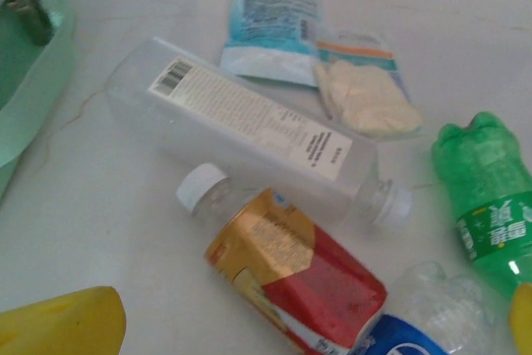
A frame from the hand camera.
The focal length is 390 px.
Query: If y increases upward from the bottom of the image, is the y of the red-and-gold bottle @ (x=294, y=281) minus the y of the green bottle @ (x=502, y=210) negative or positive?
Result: negative
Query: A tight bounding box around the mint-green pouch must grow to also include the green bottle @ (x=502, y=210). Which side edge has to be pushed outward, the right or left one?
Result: right
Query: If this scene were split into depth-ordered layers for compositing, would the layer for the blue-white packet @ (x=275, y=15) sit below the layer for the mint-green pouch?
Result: yes
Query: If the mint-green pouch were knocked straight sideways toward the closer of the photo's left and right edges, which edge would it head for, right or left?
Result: left
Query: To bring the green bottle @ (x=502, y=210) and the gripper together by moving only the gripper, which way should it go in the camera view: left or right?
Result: right
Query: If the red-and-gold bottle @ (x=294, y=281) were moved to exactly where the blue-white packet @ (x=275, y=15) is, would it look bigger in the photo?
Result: no
